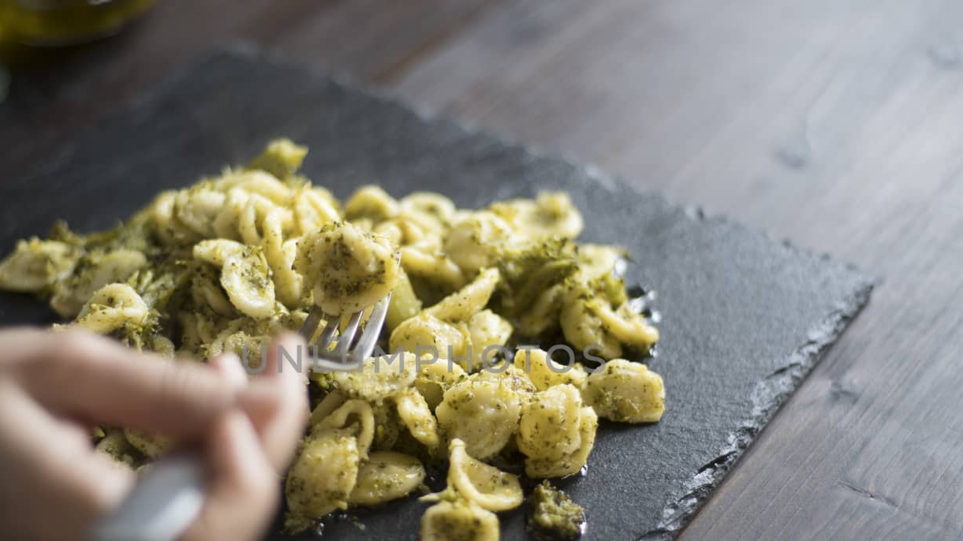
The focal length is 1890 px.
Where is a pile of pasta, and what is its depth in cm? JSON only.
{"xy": [421, 360], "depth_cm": 63.7}
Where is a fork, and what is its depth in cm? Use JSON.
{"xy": [185, 470], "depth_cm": 50.9}
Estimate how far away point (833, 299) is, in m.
0.702
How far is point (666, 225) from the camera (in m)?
0.741
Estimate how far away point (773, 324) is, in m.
0.690
